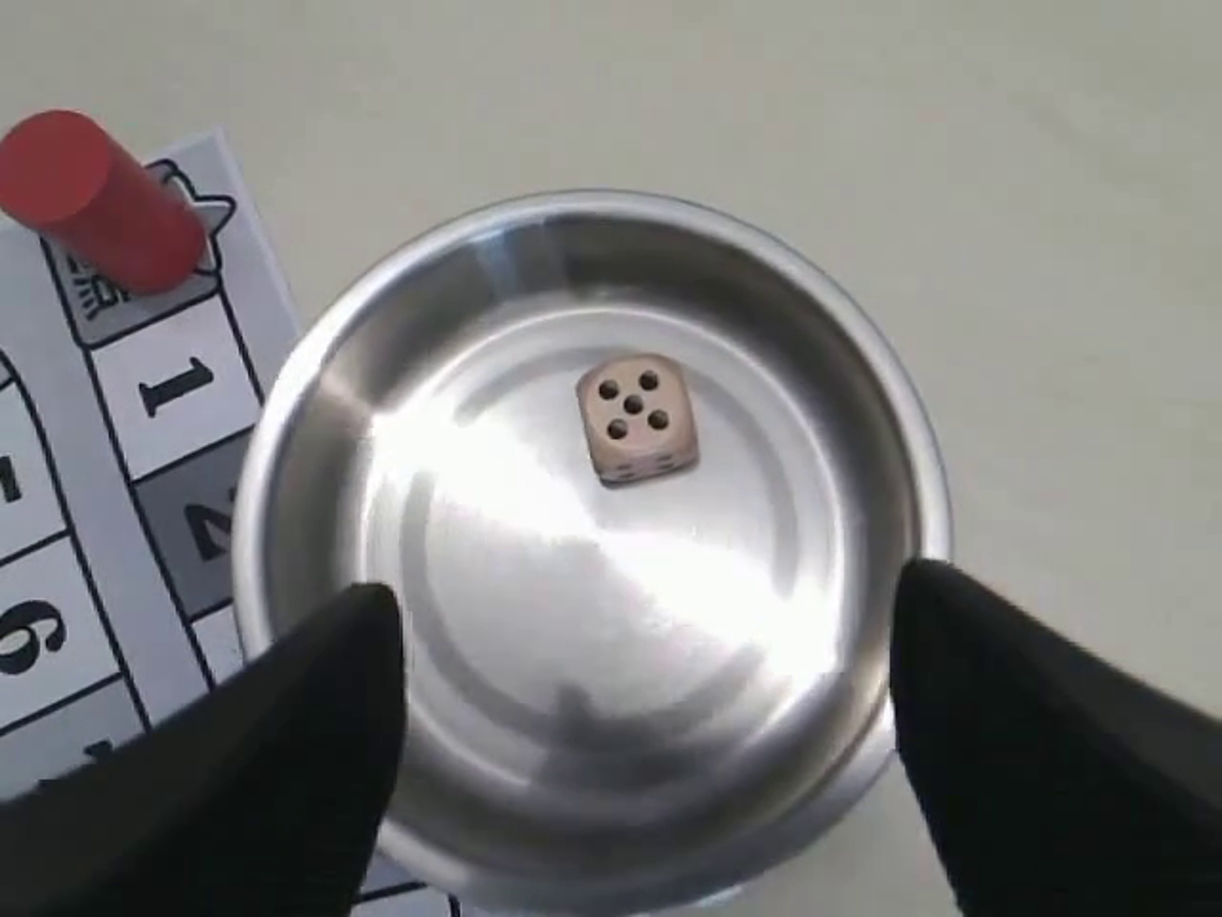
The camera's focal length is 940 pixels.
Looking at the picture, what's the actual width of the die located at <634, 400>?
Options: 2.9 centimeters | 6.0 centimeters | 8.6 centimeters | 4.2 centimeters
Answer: 2.9 centimeters
